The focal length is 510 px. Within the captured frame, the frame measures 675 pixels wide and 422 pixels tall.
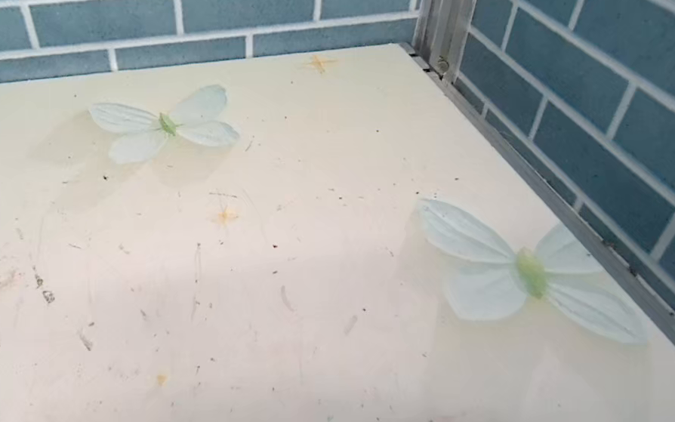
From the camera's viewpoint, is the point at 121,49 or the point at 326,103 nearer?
the point at 326,103

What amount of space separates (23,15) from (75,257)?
0.26m

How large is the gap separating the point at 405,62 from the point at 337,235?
216mm

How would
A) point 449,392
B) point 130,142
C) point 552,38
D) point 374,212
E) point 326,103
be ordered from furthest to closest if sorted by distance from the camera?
point 552,38 → point 326,103 → point 130,142 → point 374,212 → point 449,392

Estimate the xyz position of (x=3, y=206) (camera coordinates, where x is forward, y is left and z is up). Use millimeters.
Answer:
(273, 201, 2)

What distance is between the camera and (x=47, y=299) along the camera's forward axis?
230 mm

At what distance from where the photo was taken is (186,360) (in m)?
0.22

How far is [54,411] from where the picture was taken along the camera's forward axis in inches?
7.51

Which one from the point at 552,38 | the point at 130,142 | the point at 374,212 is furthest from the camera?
the point at 552,38

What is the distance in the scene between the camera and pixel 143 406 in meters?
0.20

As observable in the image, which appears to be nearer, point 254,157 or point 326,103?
point 254,157

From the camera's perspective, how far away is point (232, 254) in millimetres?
270

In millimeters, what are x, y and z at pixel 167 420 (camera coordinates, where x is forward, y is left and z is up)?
(197, 70, -80)

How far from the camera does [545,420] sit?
0.748 feet

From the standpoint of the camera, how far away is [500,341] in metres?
0.25

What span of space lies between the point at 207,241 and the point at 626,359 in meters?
0.20

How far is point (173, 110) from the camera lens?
368 millimetres

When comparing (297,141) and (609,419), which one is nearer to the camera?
(609,419)

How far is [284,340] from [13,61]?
359 millimetres

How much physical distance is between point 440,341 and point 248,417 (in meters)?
0.10

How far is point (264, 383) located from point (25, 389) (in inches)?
4.08

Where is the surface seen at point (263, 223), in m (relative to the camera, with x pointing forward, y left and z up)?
(0.292, 0.044, -0.007)

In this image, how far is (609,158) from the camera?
1.262ft
